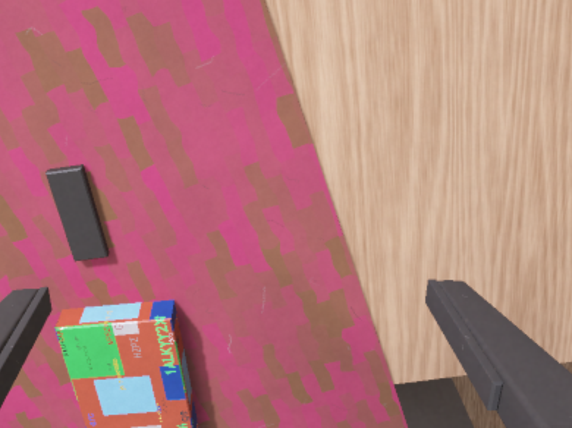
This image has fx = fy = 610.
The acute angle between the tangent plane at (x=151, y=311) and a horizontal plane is 90 deg.
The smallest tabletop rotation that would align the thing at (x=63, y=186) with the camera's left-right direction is 84 deg.
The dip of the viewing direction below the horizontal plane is 63 deg.
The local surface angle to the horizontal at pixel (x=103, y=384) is 0 deg.
